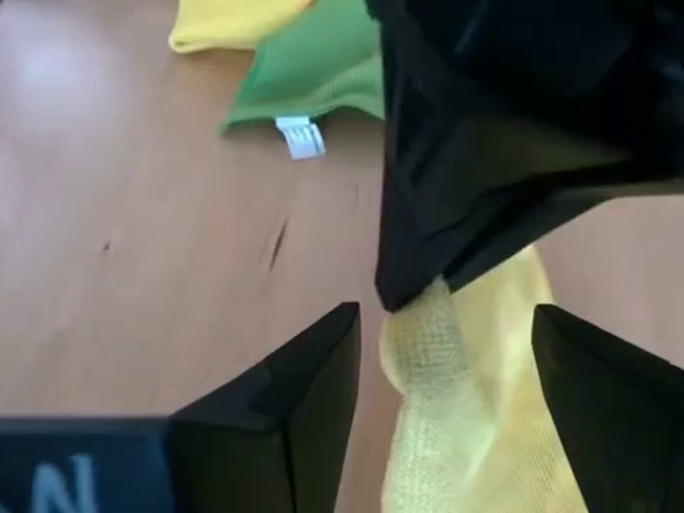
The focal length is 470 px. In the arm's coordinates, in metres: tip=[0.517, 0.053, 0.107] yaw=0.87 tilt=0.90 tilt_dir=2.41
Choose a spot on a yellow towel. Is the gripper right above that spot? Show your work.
Yellow towel: at (455, 425)
Where the gripper would land: (433, 350)
Gap right in the image ≈ 0.006 m
Gap up in the image ≈ -0.015 m
Image right, in the arm's axes = (cos(yaw), sin(yaw)) = (cos(0.87), sin(0.87)) = (0.645, 0.764)
Image up, in the arm's axes = (-sin(yaw), cos(yaw)) = (-0.764, 0.645)
Move = gap right × image right + gap up × image up = 0.006 × (0.645, 0.764) + (-0.015) × (-0.764, 0.645) = (0.015, -0.005) m
Goal = tip + move = (0.517, 0.053) + (0.015, -0.005) = (0.532, 0.048) m
Distance to move = √(0.015² + (-0.005)²) = 0.016 m
Lined up (within 0.02 m)? 0.016 < 0.02, so yes
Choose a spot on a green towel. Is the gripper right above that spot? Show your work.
Green towel: at (315, 73)
Where the gripper would land: (433, 350)
Gap right in the image ≈ -0.053 m
Gap up in the image ≈ 0.190 m
Image right, in the arm's axes = (cos(yaw), sin(yaw)) = (cos(0.87), sin(0.87)) = (0.645, 0.764)
Image up, in the arm's axes = (-sin(yaw), cos(yaw)) = (-0.764, 0.645)
Move = gap right × image right + gap up × image up = -0.053 × (0.645, 0.764) + 0.190 × (-0.764, 0.645) = (-0.179, 0.082) m
Goal = tip + move = (0.517, 0.053) + (-0.179, 0.082) = (0.338, 0.135) m
Distance to move = √((-0.179)² + 0.082²) = 0.197 m
Lined up (within 0.02 m)? 0.197 ≥ 0.02, so no
